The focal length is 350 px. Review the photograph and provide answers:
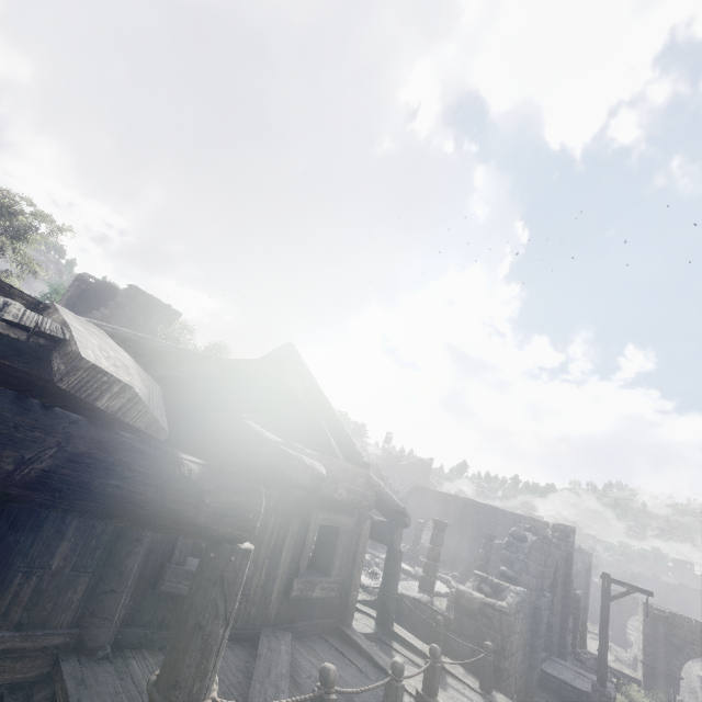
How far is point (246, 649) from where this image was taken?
514cm

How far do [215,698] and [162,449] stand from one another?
197cm

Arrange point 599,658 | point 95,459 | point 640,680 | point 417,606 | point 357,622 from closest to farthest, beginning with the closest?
point 95,459
point 357,622
point 417,606
point 599,658
point 640,680

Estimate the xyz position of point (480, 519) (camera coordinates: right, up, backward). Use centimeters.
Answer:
(1340, -1736, -3619)

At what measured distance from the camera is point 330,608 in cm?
692

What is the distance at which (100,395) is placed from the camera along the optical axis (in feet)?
4.62

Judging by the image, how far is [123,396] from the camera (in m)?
1.47

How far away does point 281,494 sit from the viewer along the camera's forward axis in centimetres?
612

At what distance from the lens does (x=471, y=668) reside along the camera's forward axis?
8.48m

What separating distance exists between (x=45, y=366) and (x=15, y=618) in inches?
136

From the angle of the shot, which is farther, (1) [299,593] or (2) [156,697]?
(1) [299,593]

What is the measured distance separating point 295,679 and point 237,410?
4697 mm

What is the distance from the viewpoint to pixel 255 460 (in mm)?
2967

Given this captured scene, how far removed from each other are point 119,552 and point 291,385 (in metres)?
3.81

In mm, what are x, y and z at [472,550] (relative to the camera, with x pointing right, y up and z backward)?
(12129, -19922, -35125)

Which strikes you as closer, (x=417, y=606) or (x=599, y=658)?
(x=417, y=606)

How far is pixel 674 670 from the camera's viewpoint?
960 inches

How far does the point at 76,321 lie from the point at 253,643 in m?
5.55

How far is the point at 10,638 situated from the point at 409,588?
59.3 feet

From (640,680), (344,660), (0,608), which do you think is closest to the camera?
(0,608)

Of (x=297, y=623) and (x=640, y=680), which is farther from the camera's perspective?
(x=640, y=680)

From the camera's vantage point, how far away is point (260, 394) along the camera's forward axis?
7.40ft

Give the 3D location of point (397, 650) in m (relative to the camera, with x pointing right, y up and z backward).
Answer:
(1.01, -6.50, -7.61)
